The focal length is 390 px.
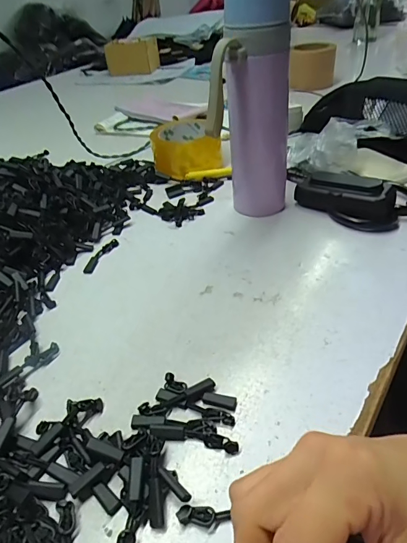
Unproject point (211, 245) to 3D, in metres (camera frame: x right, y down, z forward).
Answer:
(0.009, -0.029, 0.433)

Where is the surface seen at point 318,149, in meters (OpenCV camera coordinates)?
(0.151, -0.159, 0.508)

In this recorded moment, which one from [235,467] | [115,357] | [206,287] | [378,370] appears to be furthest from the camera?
[206,287]

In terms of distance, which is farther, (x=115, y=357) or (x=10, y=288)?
(x=10, y=288)

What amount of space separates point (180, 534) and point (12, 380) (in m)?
0.173

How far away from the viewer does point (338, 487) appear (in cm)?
14.3

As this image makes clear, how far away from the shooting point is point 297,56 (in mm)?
813

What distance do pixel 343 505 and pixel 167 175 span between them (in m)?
0.484

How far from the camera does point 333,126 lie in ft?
1.615

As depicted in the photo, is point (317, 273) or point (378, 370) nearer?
point (378, 370)

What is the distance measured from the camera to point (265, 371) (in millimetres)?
295

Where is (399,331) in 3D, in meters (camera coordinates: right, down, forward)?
(0.158, 0.049, 0.313)

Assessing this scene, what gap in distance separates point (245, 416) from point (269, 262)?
17.1 cm

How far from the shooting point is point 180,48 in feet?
3.879

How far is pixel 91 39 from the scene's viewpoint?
2290 mm

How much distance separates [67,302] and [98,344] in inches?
2.72

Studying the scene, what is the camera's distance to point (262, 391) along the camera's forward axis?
0.283 m

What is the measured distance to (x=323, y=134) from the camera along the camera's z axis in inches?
20.14

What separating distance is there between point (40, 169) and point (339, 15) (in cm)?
139.4

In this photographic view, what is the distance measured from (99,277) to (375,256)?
0.931 ft

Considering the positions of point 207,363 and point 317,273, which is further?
point 317,273

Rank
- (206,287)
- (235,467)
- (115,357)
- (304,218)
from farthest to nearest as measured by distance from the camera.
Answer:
(304,218), (206,287), (115,357), (235,467)

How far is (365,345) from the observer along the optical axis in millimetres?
307
